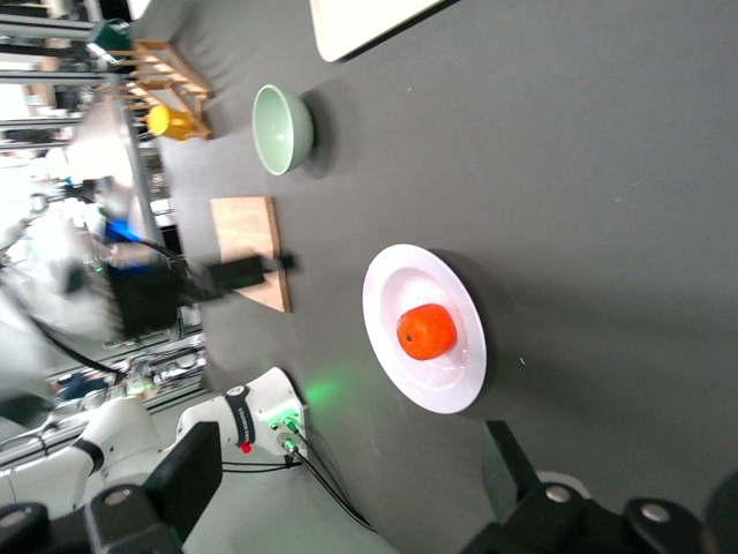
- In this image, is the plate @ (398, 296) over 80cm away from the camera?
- no
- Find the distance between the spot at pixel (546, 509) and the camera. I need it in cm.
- roughly 10.0cm
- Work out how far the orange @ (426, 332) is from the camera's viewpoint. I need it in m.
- roughly 0.519m
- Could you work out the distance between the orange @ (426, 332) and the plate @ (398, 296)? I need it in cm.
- roughly 10.4cm
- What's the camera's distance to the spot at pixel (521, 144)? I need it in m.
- roughly 0.423m
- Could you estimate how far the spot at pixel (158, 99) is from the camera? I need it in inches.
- roughly 44.8in
